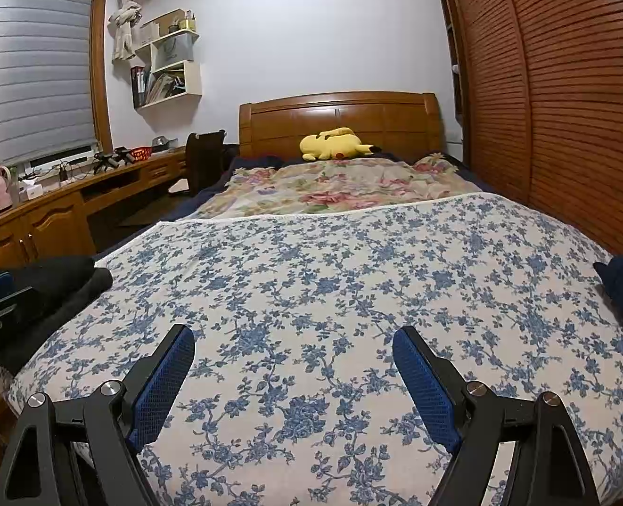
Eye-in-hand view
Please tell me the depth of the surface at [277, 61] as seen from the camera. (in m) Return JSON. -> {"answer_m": 1.826}
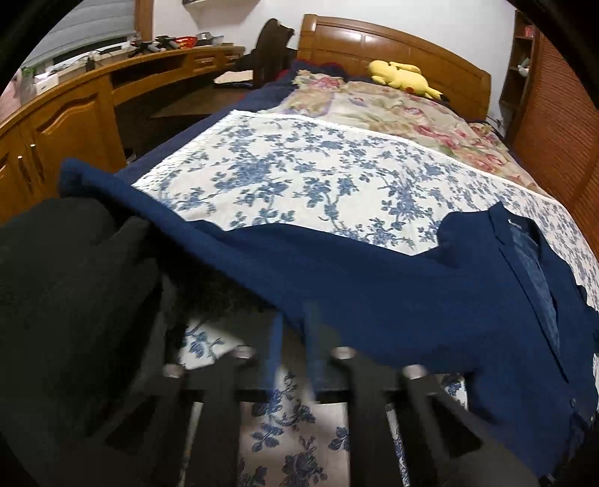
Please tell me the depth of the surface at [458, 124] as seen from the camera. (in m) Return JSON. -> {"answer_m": 0.856}
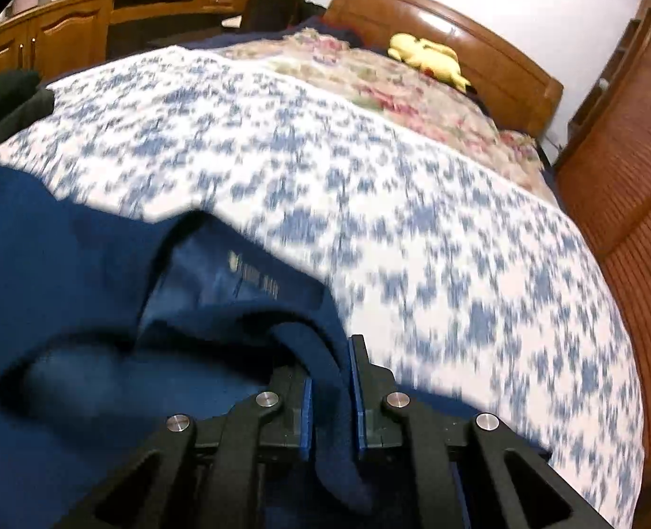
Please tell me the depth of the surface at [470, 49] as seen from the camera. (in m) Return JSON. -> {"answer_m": 1.145}
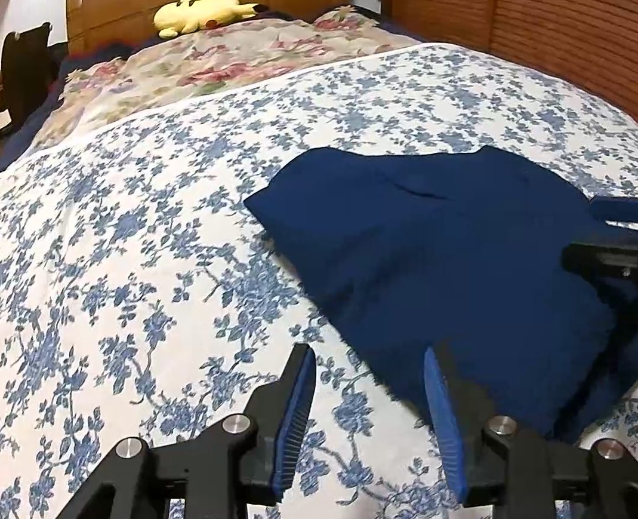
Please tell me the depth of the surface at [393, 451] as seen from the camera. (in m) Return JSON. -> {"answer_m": 0.183}
